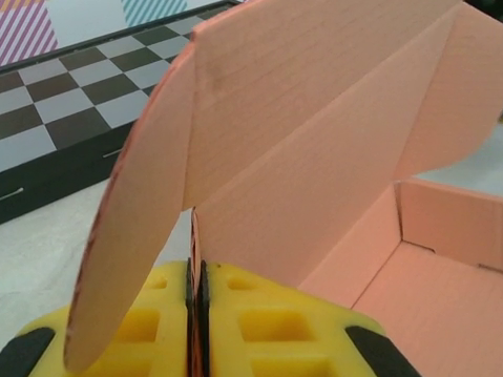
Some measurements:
distance, fingertips to the paper box @ column 216, row 143: 4 cm
